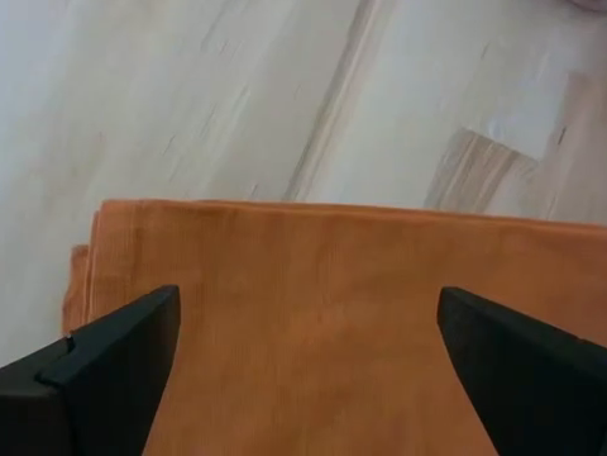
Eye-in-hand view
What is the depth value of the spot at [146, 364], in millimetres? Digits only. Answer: 81
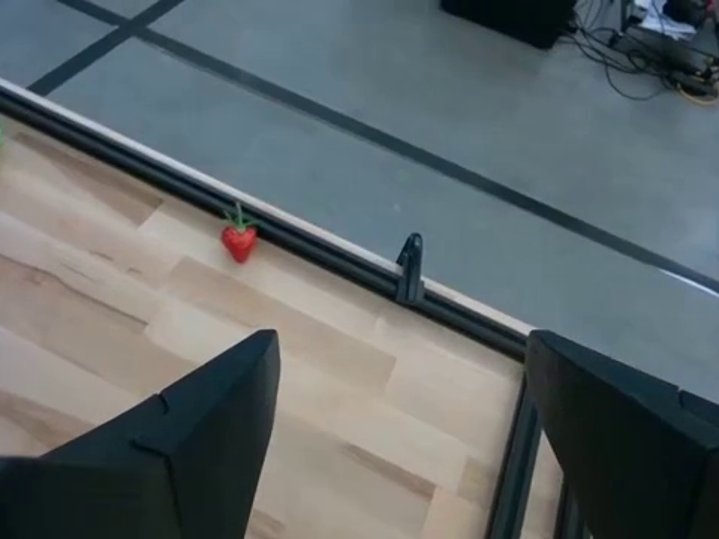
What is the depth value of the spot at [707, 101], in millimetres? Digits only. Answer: 2598
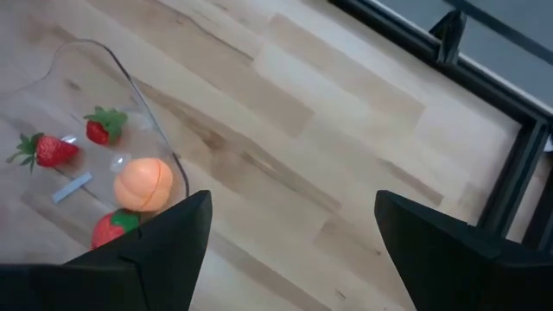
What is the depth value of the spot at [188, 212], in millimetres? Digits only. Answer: 83
